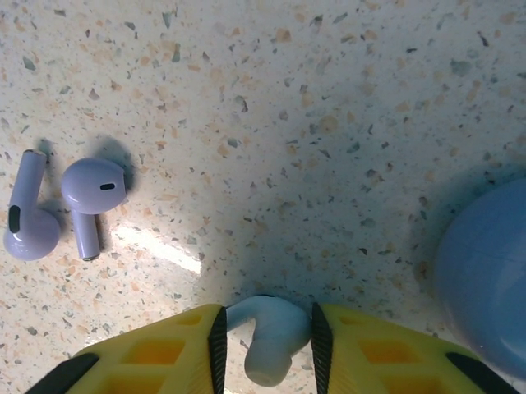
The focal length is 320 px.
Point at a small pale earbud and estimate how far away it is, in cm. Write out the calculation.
Pixel: (282, 332)
Edges: (257, 295), (288, 371)
Span in the image = sqrt((288 - 257)^2 + (371 - 295)^2) = 82 px
Actual span: about 2.2 cm
Distance from the camera = focal length * actual span / span in the image = 320 * 2.2 / 82 = 8.6 cm
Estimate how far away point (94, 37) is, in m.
0.087
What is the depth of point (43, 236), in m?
0.094
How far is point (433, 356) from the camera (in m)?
0.060
